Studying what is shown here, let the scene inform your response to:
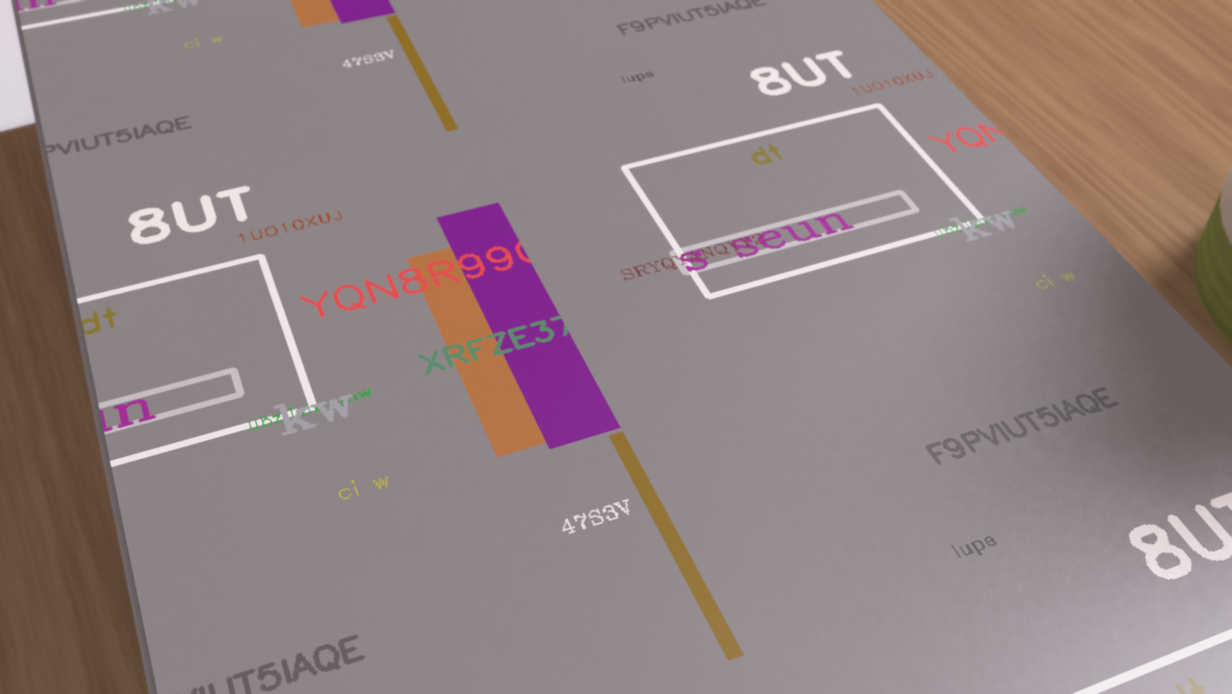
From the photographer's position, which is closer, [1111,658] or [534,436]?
[1111,658]

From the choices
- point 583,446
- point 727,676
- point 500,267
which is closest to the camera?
point 727,676

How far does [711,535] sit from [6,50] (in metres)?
0.21

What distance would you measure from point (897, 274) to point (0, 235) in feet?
0.54

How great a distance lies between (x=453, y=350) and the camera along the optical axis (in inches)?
7.43

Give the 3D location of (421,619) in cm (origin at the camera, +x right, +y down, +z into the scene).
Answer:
(-2.3, 3.2, 15.9)

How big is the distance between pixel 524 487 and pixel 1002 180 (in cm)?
9.8

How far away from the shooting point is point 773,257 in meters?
0.20

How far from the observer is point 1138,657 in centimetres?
15.8

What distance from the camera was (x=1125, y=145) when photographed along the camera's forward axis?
11.03 inches

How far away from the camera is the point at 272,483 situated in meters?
0.17

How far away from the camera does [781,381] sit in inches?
7.33

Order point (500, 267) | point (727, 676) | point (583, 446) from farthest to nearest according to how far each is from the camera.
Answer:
1. point (500, 267)
2. point (583, 446)
3. point (727, 676)

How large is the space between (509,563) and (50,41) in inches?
5.47

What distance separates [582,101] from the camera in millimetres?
229

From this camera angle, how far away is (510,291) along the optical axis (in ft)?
0.65

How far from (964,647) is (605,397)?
0.06 m

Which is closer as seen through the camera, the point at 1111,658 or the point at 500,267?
the point at 1111,658

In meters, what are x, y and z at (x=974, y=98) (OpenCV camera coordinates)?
(0.077, -0.054, 0.290)

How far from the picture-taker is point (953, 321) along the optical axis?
0.20 metres

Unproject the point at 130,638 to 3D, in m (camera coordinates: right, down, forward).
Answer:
(-0.070, 0.042, 0.194)

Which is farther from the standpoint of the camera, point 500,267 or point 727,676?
point 500,267

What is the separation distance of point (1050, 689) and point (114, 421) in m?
0.12
